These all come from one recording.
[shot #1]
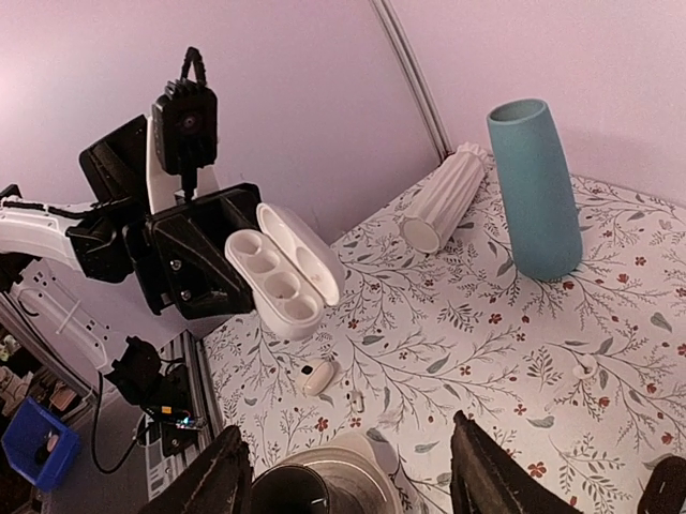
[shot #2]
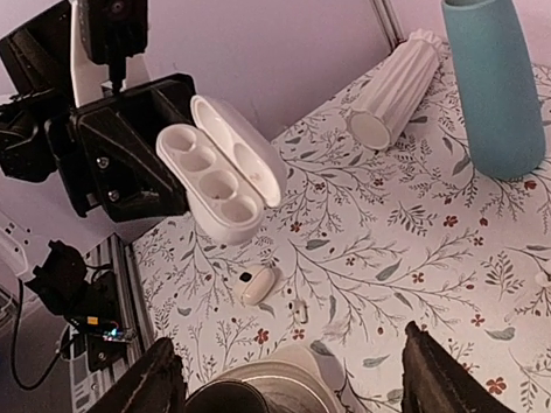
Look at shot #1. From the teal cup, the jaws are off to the left as seen in the photo.
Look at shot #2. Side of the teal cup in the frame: right.
